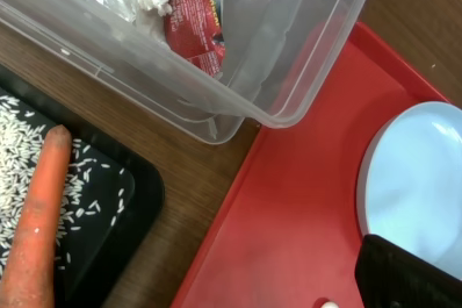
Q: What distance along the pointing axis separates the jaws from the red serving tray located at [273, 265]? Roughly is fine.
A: 17 cm.
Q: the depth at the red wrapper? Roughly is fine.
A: 25 cm.
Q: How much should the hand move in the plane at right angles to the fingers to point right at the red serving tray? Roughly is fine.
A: 8 cm to the right and 18 cm down.
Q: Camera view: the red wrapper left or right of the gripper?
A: Right.
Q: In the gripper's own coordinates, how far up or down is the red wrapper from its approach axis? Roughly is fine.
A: 2 cm up.
